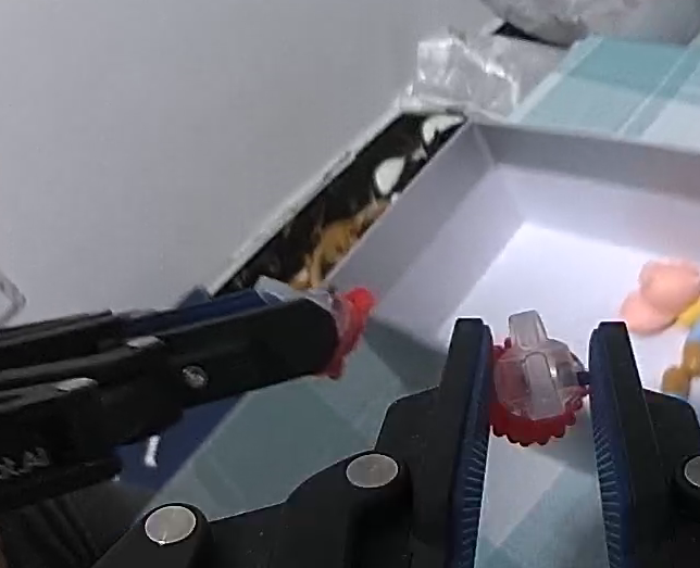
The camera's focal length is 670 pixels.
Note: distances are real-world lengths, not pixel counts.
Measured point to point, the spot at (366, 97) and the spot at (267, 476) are 92 cm apart.
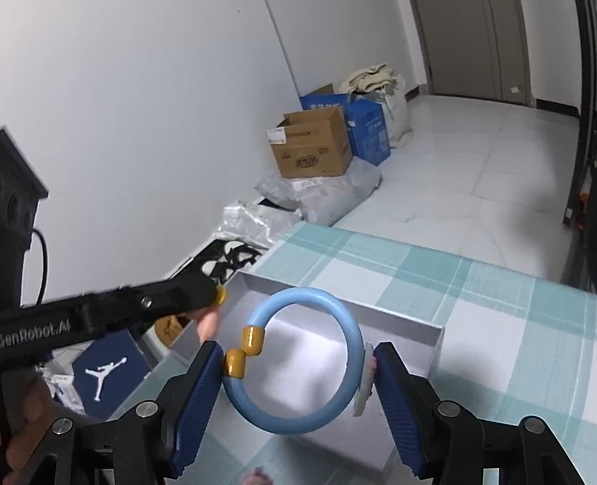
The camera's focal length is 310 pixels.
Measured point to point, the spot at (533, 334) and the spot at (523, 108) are 224 cm apart.
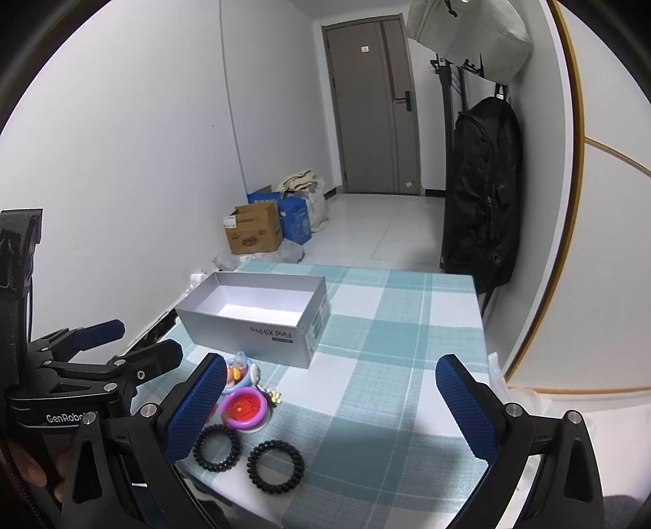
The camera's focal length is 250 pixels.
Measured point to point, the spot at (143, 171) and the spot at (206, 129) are 44 cm apart.
